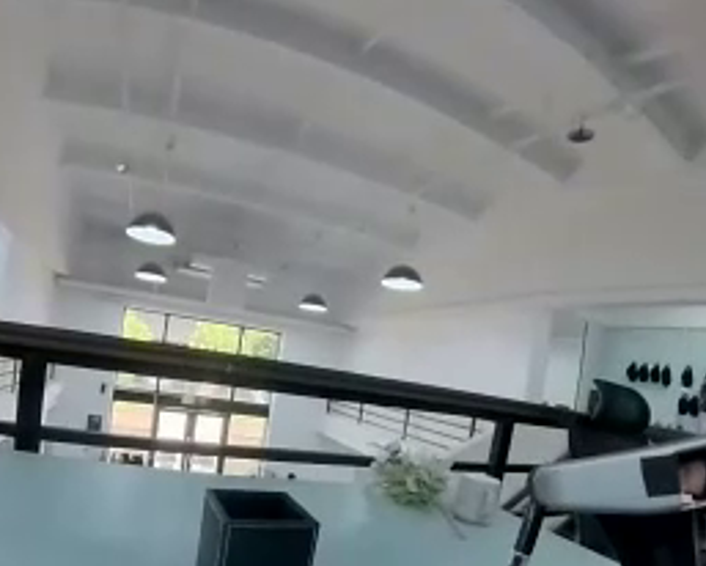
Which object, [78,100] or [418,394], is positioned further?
[78,100]

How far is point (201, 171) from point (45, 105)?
2.12 metres

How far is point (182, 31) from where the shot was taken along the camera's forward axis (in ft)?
11.67

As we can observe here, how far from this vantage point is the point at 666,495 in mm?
163

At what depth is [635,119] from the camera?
392.5 cm

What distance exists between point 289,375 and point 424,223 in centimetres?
597.3

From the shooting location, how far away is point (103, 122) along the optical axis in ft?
14.75

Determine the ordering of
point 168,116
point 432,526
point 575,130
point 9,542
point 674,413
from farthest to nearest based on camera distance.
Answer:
point 674,413, point 168,116, point 575,130, point 432,526, point 9,542

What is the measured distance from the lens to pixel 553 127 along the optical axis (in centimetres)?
442.8

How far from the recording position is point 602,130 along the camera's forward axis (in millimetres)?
4260

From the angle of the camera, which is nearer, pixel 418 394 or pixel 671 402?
pixel 418 394

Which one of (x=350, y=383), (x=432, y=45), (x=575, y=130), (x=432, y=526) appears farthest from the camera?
(x=432, y=45)

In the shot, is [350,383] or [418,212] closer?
[350,383]

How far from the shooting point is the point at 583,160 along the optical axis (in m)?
4.82

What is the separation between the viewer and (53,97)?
394.0 centimetres

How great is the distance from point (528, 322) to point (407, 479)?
5627mm

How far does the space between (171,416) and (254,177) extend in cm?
407.2

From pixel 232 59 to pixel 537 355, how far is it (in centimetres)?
519.4

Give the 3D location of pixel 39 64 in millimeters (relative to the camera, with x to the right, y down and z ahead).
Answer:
(-3058, -2460, 3526)

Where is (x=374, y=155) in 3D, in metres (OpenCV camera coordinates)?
(0.291, -1.621, 5.395)

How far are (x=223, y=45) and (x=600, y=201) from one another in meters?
4.63

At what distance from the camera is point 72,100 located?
4035 mm

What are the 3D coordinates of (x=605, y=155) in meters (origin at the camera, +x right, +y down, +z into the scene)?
(2.873, -1.548, 4.601)
